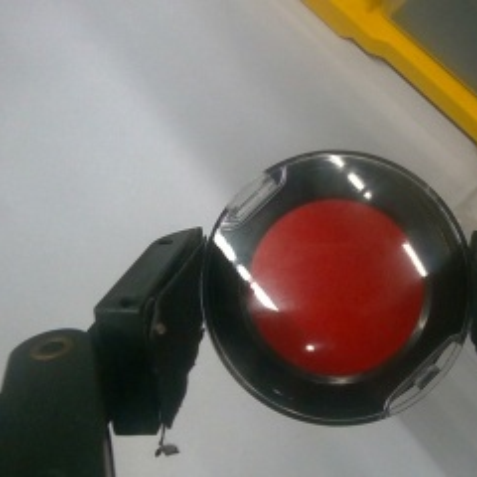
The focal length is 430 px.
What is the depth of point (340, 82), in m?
0.270
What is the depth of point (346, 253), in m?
0.083
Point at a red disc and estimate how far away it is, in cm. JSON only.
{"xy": [334, 275], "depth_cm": 8.2}
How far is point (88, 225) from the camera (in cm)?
25.2
